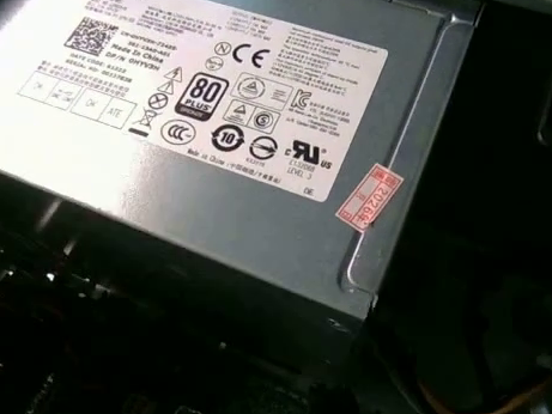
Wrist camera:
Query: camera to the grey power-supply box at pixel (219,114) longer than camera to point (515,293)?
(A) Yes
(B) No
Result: (B) No
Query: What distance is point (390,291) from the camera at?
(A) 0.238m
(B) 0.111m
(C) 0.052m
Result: (A) 0.238m
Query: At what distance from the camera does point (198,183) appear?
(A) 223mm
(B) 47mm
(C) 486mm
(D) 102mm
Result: (D) 102mm
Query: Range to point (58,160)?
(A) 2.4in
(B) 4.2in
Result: (B) 4.2in
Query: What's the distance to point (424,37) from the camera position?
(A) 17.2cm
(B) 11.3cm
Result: (B) 11.3cm
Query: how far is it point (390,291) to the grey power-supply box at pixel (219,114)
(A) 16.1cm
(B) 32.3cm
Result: (A) 16.1cm
